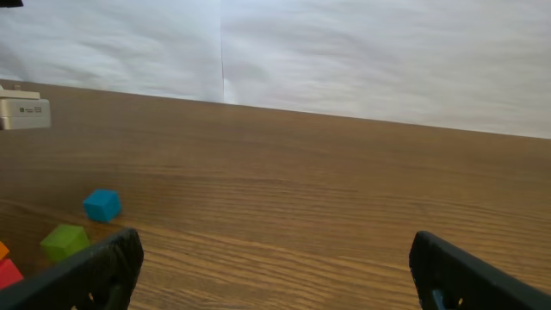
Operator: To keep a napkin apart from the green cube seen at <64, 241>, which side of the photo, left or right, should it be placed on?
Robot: right
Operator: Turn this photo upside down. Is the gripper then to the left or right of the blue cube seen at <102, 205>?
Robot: left
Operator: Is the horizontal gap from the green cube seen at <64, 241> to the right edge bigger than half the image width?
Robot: yes
